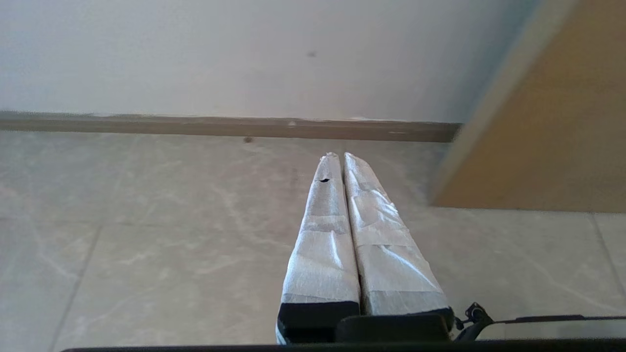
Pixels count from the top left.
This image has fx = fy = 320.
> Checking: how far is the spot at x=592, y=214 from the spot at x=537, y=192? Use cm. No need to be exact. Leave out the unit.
21
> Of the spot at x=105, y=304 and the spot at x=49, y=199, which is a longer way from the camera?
spot at x=49, y=199
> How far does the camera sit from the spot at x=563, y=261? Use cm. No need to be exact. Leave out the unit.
72
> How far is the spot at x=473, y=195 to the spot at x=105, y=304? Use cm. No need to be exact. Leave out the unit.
85
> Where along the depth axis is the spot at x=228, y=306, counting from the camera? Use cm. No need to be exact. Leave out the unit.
70
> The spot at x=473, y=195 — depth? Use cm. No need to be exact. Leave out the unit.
72
